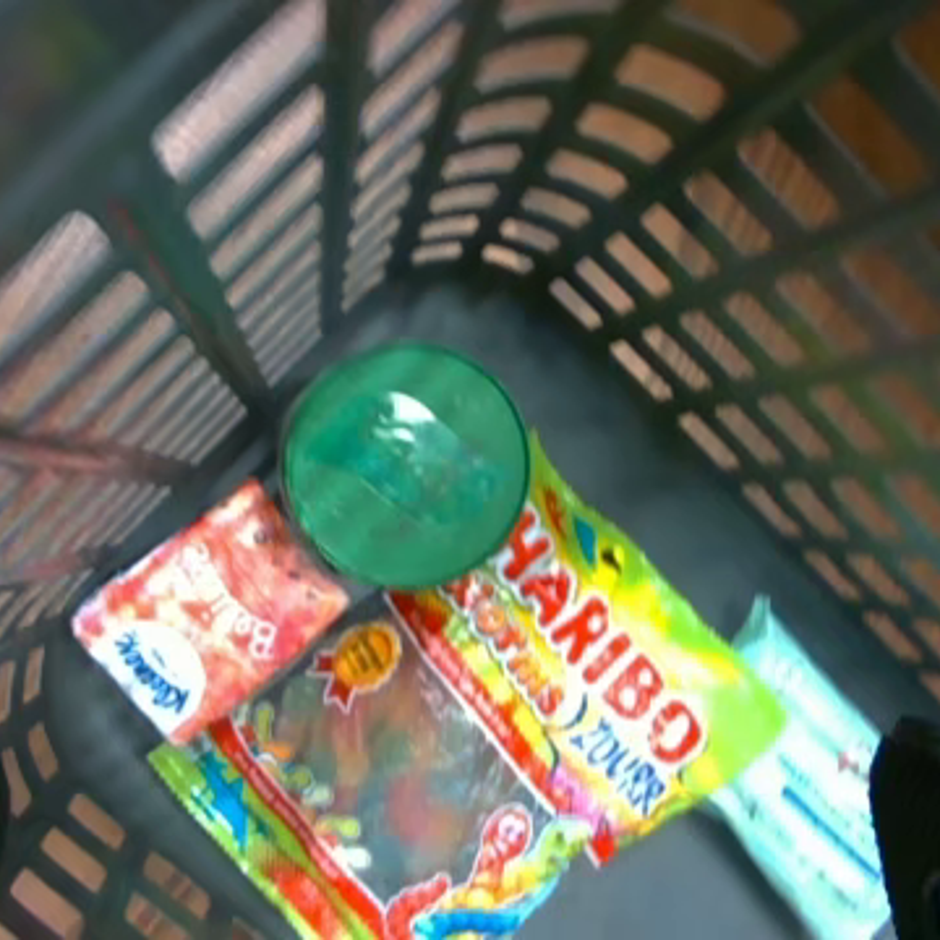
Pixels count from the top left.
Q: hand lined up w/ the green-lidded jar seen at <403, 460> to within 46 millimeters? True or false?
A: true
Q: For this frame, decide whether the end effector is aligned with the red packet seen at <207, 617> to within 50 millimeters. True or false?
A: false
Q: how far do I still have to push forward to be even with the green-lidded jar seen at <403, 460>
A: To be level with the green-lidded jar seen at <403, 460>, the gripper must still advance 129 millimeters.
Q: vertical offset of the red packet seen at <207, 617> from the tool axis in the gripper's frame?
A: For the arm to point straight at the red packet seen at <207, 617>, its up/down shift in the gripper's own frame is 86 millimeters down.
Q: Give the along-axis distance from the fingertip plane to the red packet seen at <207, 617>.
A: Along where the gripper points, the separation between its tips and the red packet seen at <207, 617> is 148 millimeters.
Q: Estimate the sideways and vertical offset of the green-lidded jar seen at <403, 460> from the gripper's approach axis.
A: The sideways and vertical offset from the gripper's axis to the green-lidded jar seen at <403, 460> is 10 millimeters left and 22 millimeters down.
